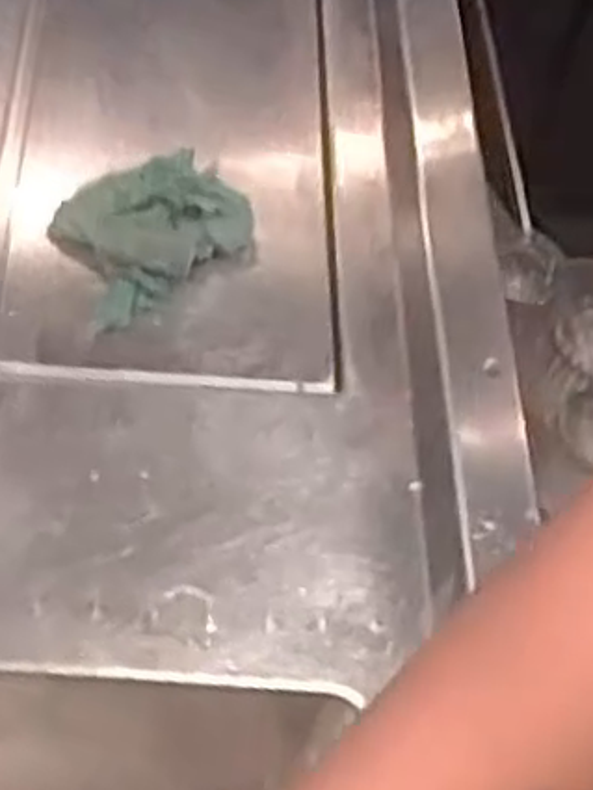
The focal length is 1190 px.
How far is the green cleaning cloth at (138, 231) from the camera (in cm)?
65.4
